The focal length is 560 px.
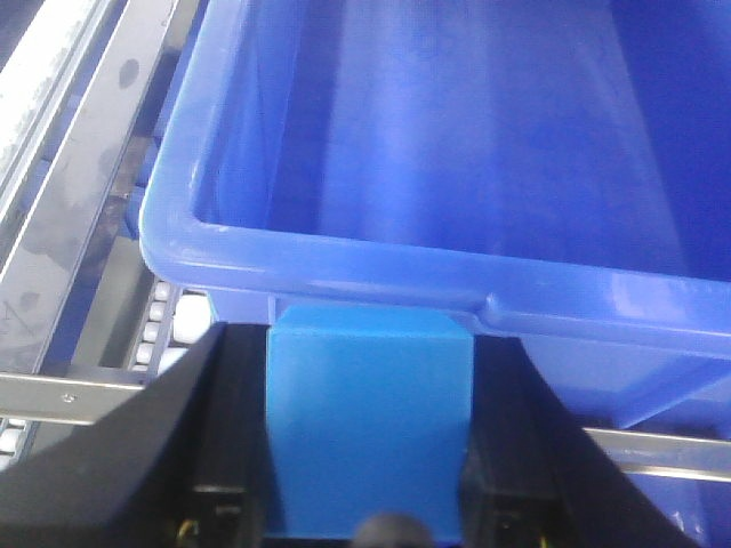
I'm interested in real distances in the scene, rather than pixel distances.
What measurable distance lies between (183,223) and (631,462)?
30.6cm

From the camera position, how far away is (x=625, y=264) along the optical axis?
415 mm

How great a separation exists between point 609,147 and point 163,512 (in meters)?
0.48

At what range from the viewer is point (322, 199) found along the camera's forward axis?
0.41 metres

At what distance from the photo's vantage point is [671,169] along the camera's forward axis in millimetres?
457

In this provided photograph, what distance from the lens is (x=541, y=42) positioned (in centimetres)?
54.8

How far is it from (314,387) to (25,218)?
362mm

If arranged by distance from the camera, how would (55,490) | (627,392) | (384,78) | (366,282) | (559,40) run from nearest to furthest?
(55,490), (366,282), (627,392), (384,78), (559,40)

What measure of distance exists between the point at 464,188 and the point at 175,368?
1.174 ft

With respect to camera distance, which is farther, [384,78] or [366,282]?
[384,78]

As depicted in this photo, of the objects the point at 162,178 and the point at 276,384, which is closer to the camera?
the point at 276,384

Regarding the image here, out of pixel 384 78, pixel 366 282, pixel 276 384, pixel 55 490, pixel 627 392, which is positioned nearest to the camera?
pixel 55 490

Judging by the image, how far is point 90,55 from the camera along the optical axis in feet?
1.62

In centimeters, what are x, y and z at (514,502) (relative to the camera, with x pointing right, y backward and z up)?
(2.2, -7.8, -3.5)

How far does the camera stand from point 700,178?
0.43 metres

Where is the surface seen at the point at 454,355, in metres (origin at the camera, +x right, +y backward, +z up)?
(0.017, -0.097, -0.018)

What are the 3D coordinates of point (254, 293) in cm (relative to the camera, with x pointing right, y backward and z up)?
(-3.7, -21.0, -1.6)

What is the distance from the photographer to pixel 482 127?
0.47 meters

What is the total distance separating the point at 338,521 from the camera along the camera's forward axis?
9.8 cm

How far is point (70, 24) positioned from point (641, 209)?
0.51 m

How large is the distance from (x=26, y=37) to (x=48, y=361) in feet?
1.07

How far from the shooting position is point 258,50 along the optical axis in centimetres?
28.6

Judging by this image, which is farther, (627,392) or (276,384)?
(627,392)
